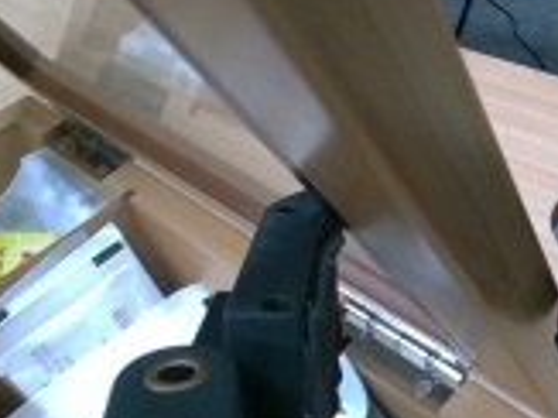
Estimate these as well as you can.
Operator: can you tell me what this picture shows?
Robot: a black gripper is up against the raised wooden-framed lid of an open box with packets inside.
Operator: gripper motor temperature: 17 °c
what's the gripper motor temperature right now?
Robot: the gripper motor is at 17 °c.
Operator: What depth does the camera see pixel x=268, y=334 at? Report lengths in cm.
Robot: 7.3 cm
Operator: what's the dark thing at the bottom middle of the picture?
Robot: a black gripper finger
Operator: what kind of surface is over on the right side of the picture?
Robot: it's a light-coloured wood surface.
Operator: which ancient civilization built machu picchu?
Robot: the inca
